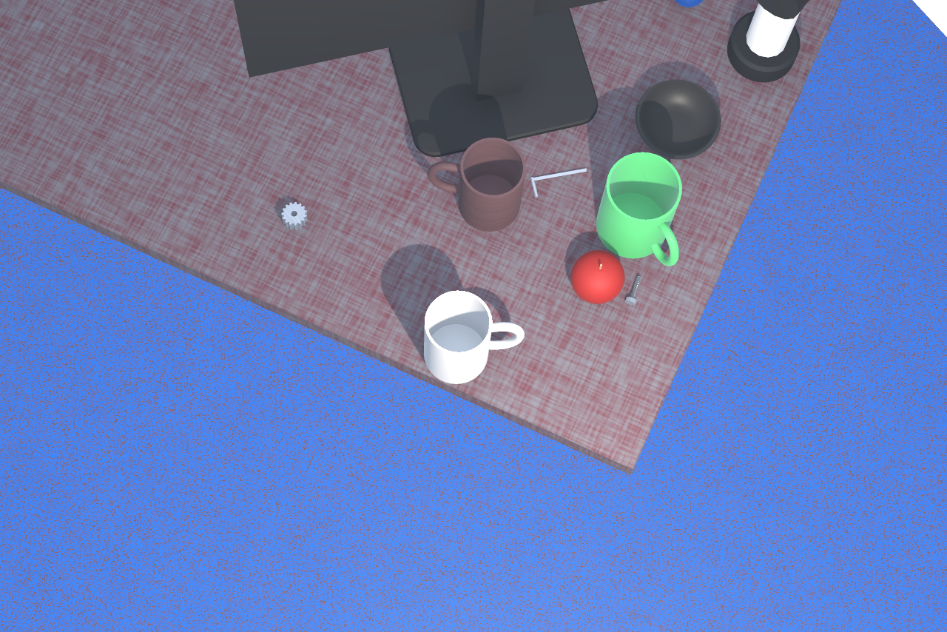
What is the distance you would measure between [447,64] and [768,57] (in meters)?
0.37

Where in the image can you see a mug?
[460, 333]

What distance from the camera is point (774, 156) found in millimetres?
2825

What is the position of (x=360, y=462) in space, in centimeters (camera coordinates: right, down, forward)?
(-17.3, 22.5, 263.5)

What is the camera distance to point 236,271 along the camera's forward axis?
75.69 inches

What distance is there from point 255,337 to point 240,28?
1008mm

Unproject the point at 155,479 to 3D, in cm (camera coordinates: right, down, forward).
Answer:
(-48.4, 25.0, 261.5)

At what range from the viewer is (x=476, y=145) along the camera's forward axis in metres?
1.88

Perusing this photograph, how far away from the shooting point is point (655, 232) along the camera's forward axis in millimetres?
1876

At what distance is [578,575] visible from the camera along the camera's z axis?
259.0cm

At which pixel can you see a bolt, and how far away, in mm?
(631, 298), 1916 mm

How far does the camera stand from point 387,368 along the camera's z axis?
8.808 ft

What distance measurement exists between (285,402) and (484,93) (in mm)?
846

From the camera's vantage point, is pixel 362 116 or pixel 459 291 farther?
pixel 362 116

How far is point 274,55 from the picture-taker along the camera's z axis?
1819 mm

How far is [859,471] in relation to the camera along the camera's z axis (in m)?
2.66

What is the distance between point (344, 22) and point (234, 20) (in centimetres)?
27.9

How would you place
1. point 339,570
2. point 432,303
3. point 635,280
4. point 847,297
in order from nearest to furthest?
point 432,303 < point 635,280 < point 339,570 < point 847,297

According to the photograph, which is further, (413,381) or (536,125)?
(413,381)
